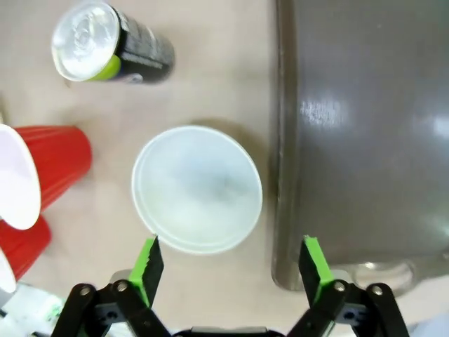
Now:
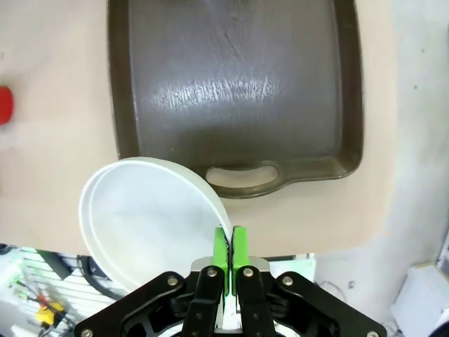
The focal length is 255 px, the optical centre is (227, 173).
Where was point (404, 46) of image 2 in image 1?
out of view
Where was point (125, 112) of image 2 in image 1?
[285, 209]
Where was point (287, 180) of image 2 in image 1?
[420, 278]
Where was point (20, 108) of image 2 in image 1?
[106, 165]
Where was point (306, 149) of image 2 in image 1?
[434, 247]
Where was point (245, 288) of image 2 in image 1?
on the gripper
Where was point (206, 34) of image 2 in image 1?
[388, 130]
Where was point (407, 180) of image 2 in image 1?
hidden
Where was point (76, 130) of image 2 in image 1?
[201, 213]
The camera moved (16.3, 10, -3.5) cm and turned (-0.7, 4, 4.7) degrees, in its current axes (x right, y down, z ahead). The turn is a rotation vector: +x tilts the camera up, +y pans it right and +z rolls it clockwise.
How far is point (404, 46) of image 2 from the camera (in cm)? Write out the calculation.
Match in image 1: out of view, so can't triangulate
Depth by eye ≈ 98.2 cm
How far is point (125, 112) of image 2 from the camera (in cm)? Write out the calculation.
Match in image 1: (285, 209)
Lens distortion: too large to triangulate
Depth by eye ≈ 28.0 cm
